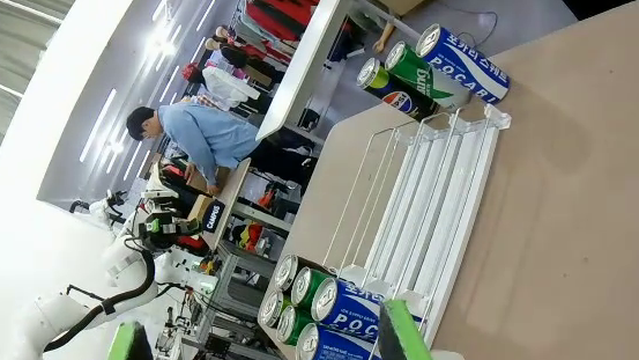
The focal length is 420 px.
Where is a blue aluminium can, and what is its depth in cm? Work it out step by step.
Position in the image: (344, 307)
Edges: (340, 330), (355, 286)
Apparent size = sqrt((355 - 340)^2 + (330 - 286)^2) = 46 px
True size ≈ 5.3 cm
Depth = focal length * true size / apparent size = 420 * 5.3 / 46 = 48.4 cm
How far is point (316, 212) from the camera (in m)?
1.030
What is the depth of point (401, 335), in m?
0.117
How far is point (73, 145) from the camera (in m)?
4.050
